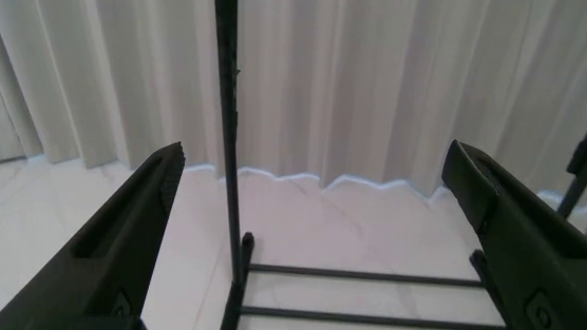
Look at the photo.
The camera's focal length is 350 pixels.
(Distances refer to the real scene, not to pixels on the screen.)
Query: Give me the direct distance from pixel x=477, y=84 to pixel x=12, y=129.
Result: ~1.76 meters
Query: pixel x=267, y=99 further than 2 meters from cam
Result: no
Query: Find the depth of pixel x=357, y=206.
Result: ~1.29 meters
Query: At what distance from the camera does pixel x=12, y=129 appear?
Result: ~1.34 meters
